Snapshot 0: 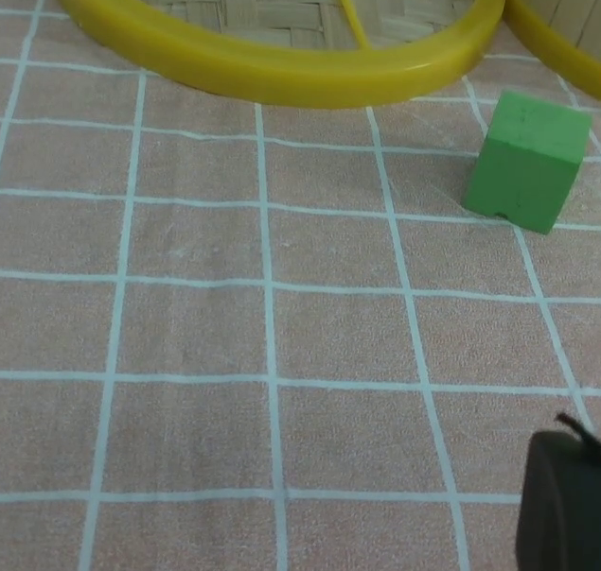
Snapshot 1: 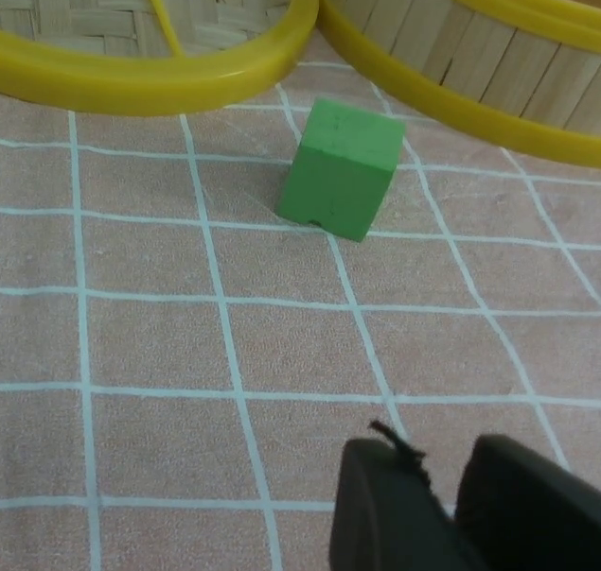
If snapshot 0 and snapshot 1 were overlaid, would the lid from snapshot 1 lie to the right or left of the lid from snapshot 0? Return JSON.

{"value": "left"}

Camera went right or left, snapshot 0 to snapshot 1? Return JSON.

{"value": "right"}

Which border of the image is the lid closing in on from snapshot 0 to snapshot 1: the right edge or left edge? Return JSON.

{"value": "left edge"}

